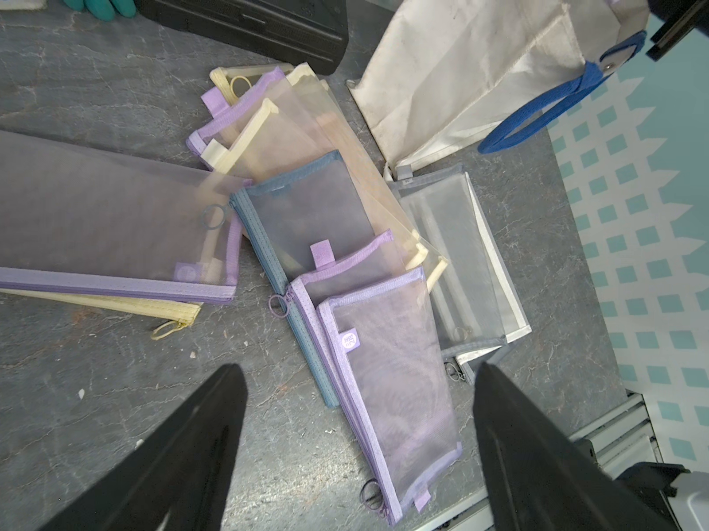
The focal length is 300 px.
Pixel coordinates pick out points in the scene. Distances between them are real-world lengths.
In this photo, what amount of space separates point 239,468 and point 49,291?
0.209 m

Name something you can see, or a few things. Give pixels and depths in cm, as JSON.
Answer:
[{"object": "blue handle", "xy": [491, 142], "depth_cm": 38.0}]

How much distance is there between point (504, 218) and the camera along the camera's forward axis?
0.525m

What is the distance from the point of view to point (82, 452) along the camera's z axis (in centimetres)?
23.3

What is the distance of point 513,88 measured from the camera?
0.967ft

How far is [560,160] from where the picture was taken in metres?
0.691

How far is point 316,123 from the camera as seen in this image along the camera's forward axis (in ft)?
1.039

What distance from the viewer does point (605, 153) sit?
2.015ft

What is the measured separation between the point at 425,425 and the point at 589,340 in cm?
41.0

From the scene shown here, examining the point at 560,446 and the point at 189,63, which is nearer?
the point at 560,446

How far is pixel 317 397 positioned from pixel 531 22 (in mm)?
388

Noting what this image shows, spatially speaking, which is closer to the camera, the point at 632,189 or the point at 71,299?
the point at 71,299

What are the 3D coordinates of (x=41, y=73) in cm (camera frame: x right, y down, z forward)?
(-29.1, -16.8, 27.2)

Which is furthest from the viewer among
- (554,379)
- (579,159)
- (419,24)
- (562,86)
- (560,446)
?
(579,159)

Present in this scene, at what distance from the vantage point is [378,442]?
1.043ft

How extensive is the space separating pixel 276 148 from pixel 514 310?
35.0 centimetres

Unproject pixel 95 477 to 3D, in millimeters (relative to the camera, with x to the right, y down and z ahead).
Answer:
(-201, 153, 233)

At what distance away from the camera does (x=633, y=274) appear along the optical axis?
0.586 metres
